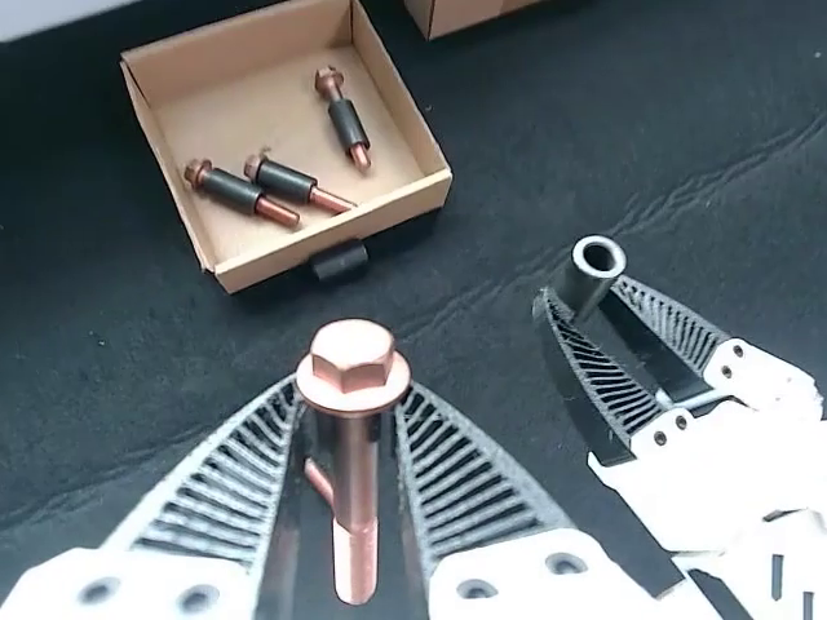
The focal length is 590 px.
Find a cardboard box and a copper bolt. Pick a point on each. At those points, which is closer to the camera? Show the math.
Cardboard box: at (222, 91), depth: about 40.0 cm
Copper bolt: at (354, 375), depth: about 11.8 cm
Comparison: 11.8 < 40.0
Closer to the camera: copper bolt
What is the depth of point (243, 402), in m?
0.340
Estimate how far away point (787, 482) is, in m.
0.197
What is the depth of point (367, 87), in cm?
41.9
